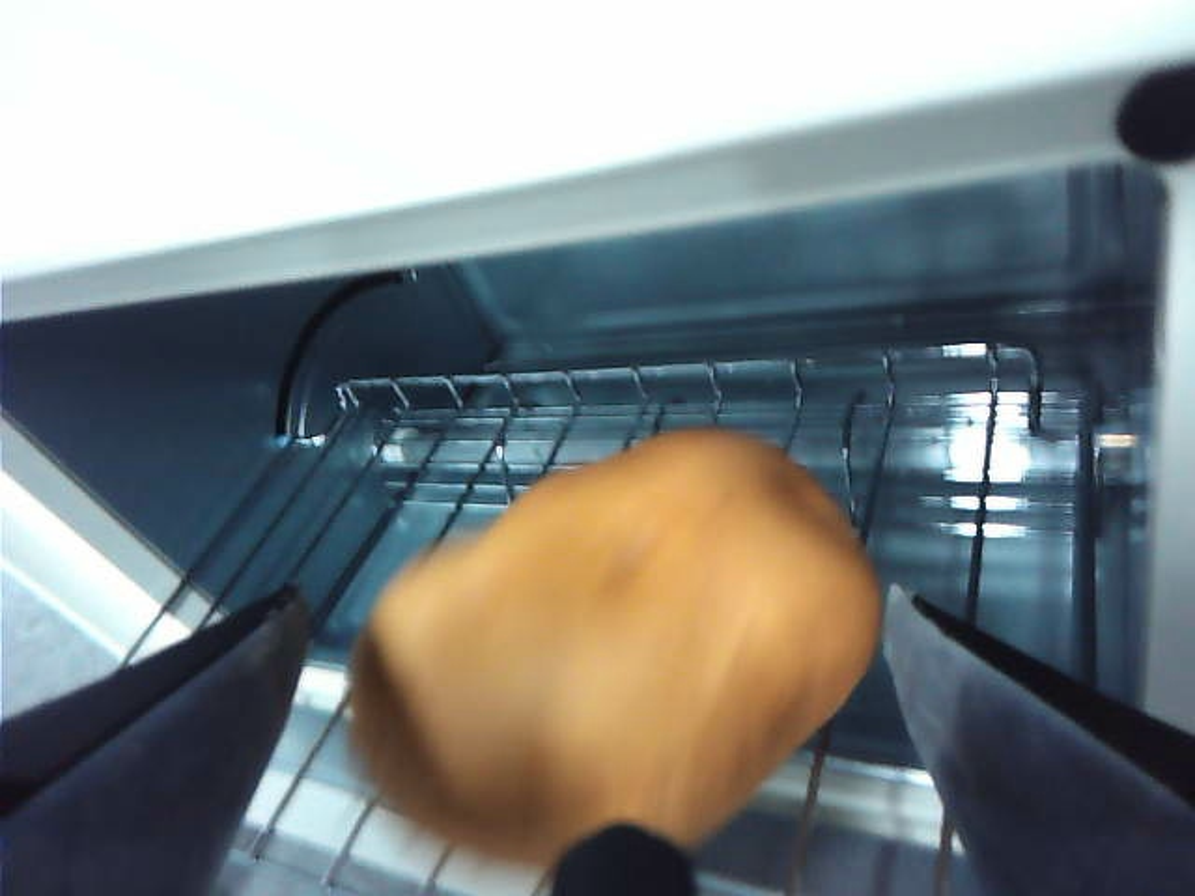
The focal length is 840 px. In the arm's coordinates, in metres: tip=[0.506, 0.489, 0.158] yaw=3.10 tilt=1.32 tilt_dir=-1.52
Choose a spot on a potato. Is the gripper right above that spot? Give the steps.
Potato: pixel (618, 633)
Going straight down, the gripper lands at: (611, 607)
Offset right in the picture: about 0.006 m
Offset up in the picture: about -0.019 m
Picture right, in the arm's axes = (cos(yaw), sin(yaw)) = (cos(3.10), sin(3.10)) = (-0.999, 0.042)
Picture up, in the arm's axes = (-sin(yaw), cos(yaw)) = (-0.042, -0.999)
Move = offset right * picture right + offset up * picture up = 0.006 * (-0.999, 0.042) + (-0.019) * (-0.042, -0.999) = (-0.005, 0.019) m
Target = tip + move = (0.506, 0.489) + (-0.005, 0.019) = (0.501, 0.508) m
Length of the move = sqrt((-0.005)^2 + 0.019^2) = 0.01965 m
Lined up (within 0.02 m)? 0.01965 < 0.02, so yes
